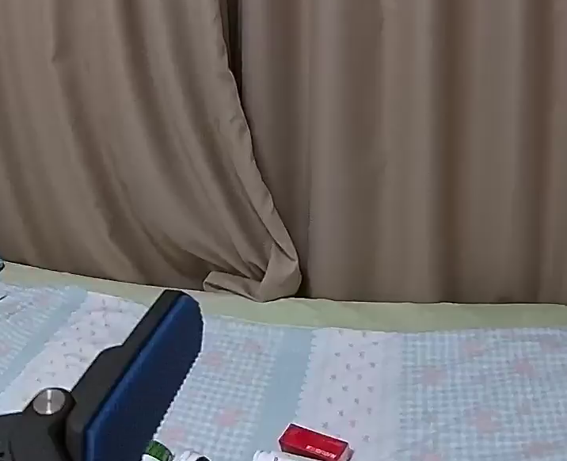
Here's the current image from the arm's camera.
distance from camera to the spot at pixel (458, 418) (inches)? 27 in
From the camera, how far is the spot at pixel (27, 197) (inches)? 48 in
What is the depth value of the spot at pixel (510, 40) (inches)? 30 in
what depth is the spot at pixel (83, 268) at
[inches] 49 in
